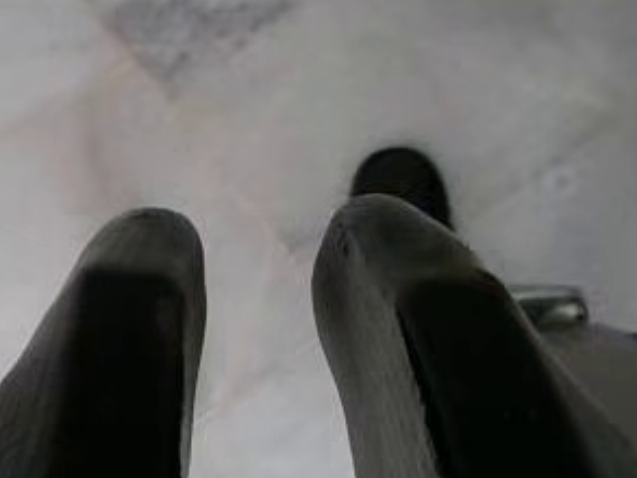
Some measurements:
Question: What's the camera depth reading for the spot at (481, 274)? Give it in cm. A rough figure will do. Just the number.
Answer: 9

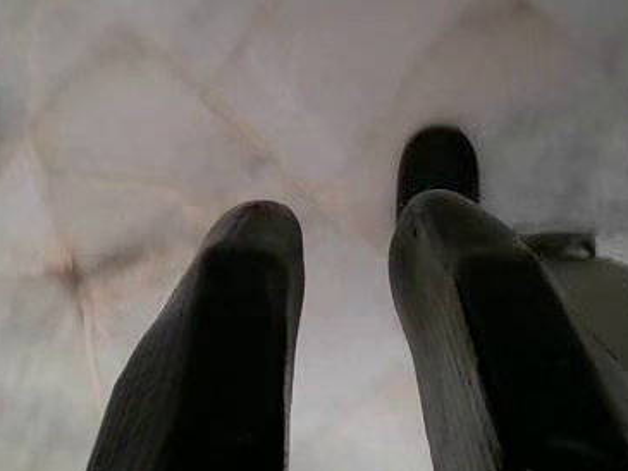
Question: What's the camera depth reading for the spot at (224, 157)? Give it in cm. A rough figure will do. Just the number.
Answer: 68

